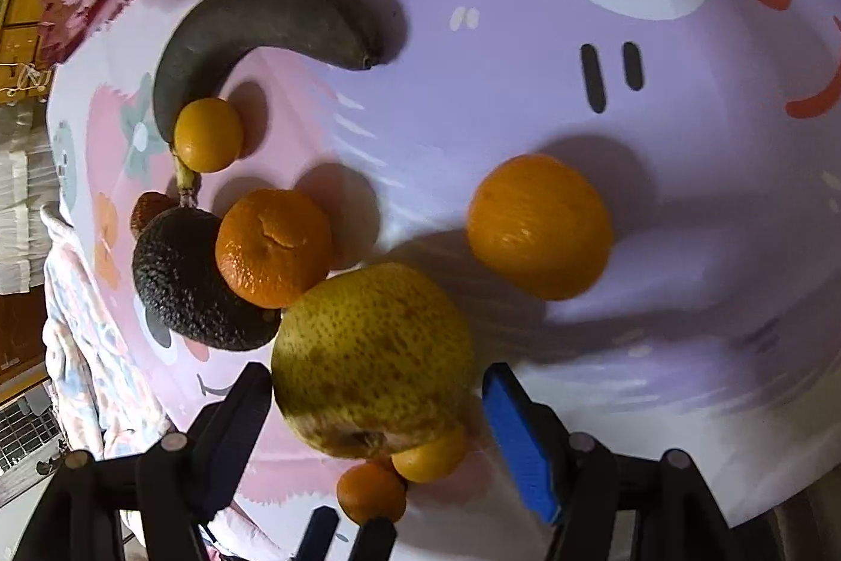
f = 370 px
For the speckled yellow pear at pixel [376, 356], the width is 63 mm.
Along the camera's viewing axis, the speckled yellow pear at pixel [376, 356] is 95 mm out.
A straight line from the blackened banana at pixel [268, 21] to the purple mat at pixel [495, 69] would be 82 mm long.
